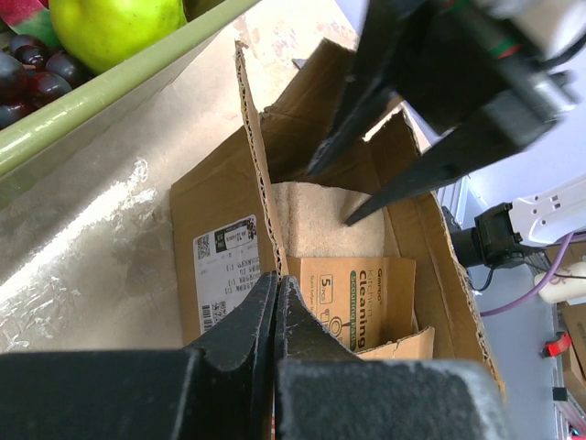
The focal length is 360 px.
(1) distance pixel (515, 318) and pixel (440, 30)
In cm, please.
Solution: about 80.2 centimetres
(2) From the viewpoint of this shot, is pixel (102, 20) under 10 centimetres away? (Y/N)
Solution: N
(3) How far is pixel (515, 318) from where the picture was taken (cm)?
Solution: about 76.9 centimetres
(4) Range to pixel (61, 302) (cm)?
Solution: about 23.6 centimetres
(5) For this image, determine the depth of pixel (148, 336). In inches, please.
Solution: about 10.5 inches
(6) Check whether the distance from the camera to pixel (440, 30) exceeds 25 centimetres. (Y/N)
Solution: N
